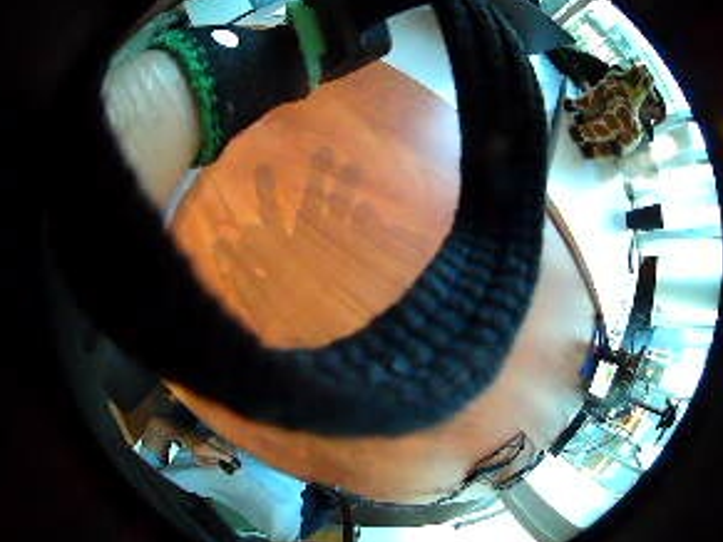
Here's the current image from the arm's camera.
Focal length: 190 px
The distance between the lens and pixel (x=413, y=93) is 6.9 inches.
From the look of it, pixel (x=284, y=140) is 6.9 inches from the camera.
In this image, the depth of pixel (x=316, y=232) is roughly 7.3 inches.
Measured point to point, pixel (x=398, y=202) and pixel (x=299, y=182) are 4.2 inches apart.
The camera is separated from pixel (x=299, y=182) by 7.1 inches.
Relative to the camera, pixel (x=398, y=202) sits at a depth of 7.3 inches.
